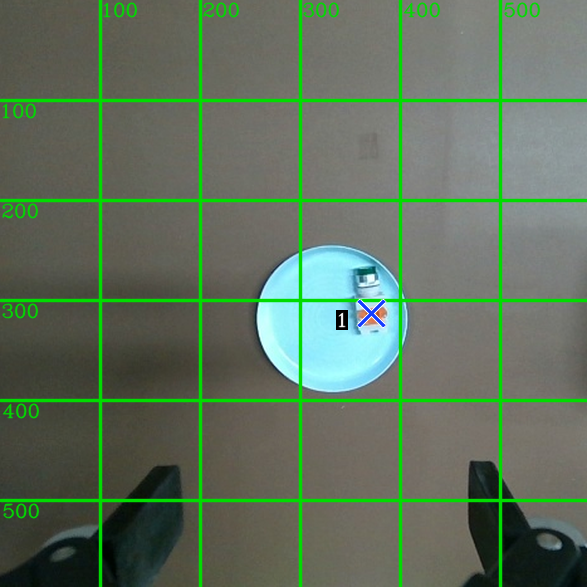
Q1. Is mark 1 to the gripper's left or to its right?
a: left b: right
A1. b: right

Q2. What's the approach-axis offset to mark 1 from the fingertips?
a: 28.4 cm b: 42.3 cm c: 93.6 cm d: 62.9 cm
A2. b: 42.3 cm

